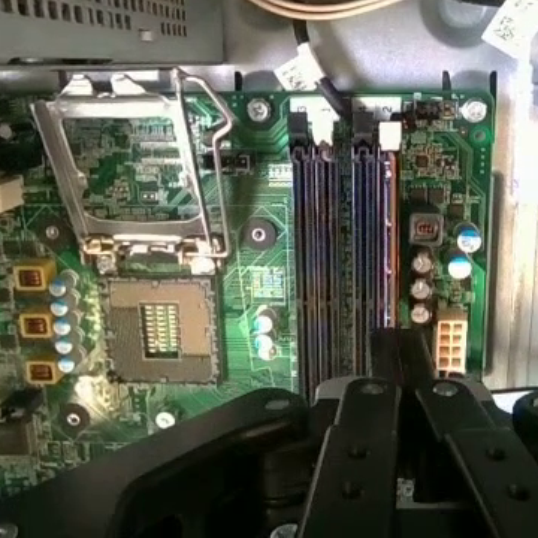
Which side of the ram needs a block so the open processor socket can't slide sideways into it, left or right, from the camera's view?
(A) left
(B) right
A

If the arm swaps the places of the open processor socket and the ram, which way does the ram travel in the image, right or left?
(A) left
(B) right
A

